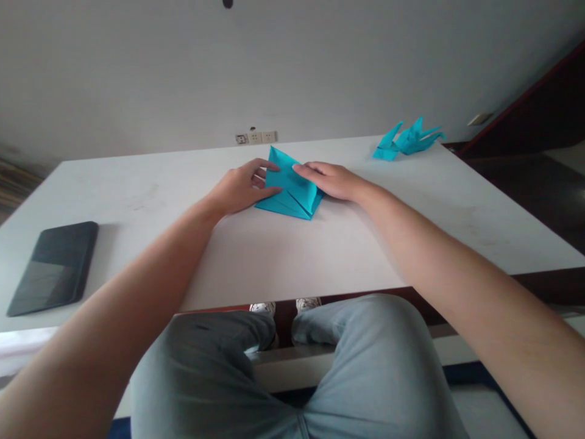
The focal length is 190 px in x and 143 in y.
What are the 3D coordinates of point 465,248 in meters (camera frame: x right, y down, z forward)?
(0.197, 0.044, 0.231)

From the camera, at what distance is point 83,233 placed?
0.268 meters

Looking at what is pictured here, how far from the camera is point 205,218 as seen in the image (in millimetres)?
252

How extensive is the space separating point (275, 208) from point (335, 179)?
116 mm

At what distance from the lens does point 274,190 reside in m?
0.342

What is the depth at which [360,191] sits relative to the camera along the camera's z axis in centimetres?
30.0

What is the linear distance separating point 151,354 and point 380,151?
2.240ft

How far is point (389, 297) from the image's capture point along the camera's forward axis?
1.393 feet

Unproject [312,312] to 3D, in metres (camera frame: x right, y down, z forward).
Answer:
(0.068, 0.432, 0.666)

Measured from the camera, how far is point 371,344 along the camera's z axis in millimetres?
366

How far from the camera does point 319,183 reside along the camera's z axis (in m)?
0.317

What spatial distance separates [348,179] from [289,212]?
118 mm

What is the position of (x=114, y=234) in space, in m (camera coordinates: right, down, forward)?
(-0.293, 0.032, 0.288)

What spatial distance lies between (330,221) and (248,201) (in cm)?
14.2

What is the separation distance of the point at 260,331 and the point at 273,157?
713mm

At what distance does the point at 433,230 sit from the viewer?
247 mm

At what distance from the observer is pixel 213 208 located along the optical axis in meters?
0.259
